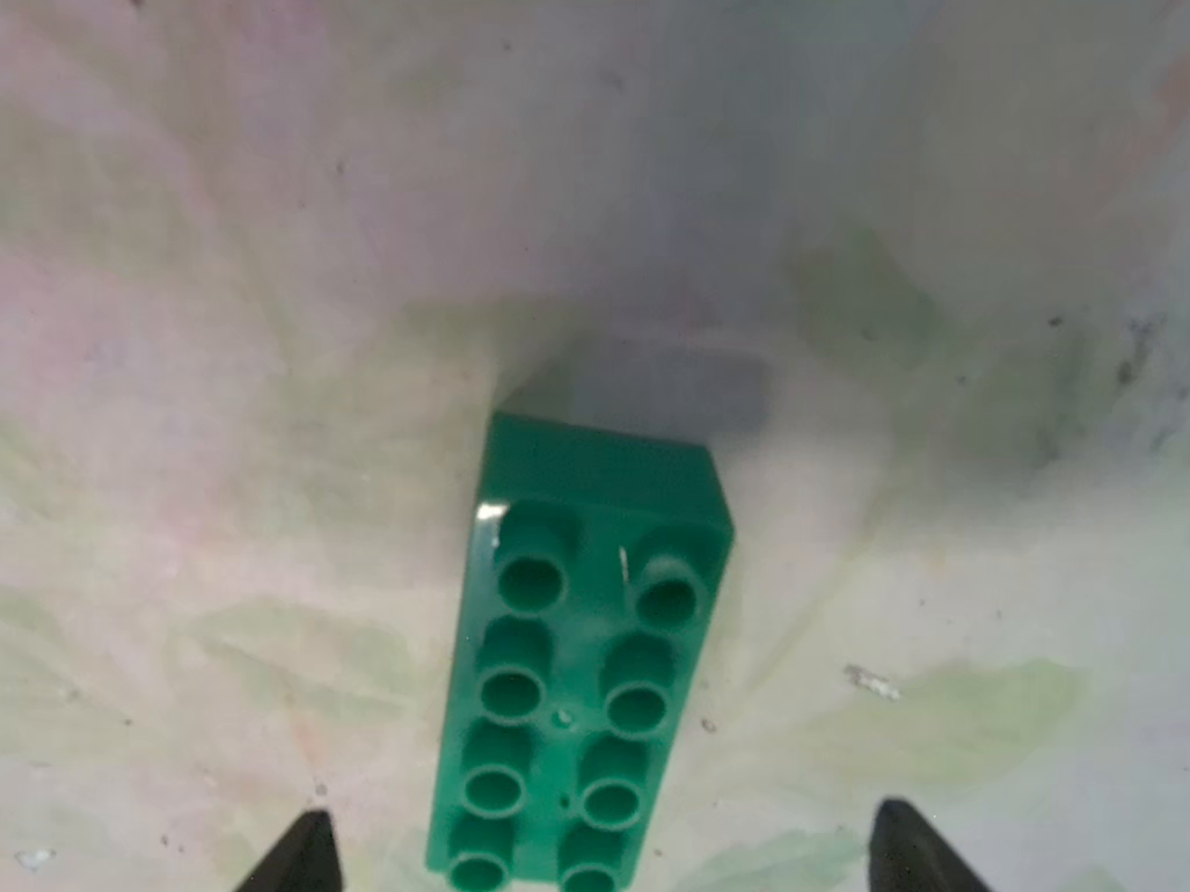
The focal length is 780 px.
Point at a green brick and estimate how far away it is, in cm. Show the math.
Location: (590, 670)
Edge pixels: (456, 648), (690, 685)
Size in pixels = sqrt((690 - 456)^2 + (685 - 648)^2) = 237 px
Real size: about 3.0 cm
Depth = focal length * real size / size in pixels = 780 * 3.0 / 237 = 9.9 cm
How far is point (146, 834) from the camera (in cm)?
14.0
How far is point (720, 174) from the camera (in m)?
0.10
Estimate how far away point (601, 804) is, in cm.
10.4
